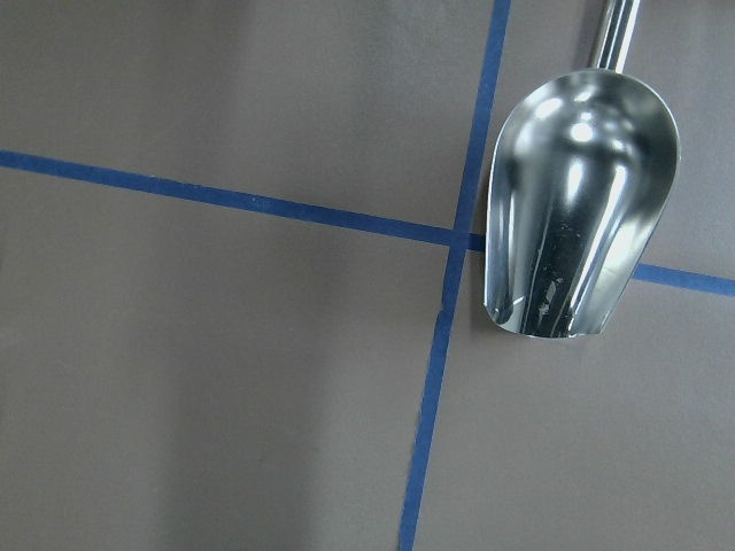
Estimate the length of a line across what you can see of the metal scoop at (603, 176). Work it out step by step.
Actual size ≈ 9.6 cm
Opposite edges: (497, 138), (666, 200)
Size in the image = √((666 - 497)² + (200 - 138)²) = 180 px
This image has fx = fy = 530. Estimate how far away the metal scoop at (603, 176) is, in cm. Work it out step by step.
Distance = focal length · actual size / size in the image = 530 · 9.6 / 180 = 28.3 cm
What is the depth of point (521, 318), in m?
0.305
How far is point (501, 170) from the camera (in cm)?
29.2
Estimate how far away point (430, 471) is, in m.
0.317
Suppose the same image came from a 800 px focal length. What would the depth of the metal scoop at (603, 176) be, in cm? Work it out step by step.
Distance = focal length · actual size / size in the image = 800 · 9.6 / 180 = 42.7 cm
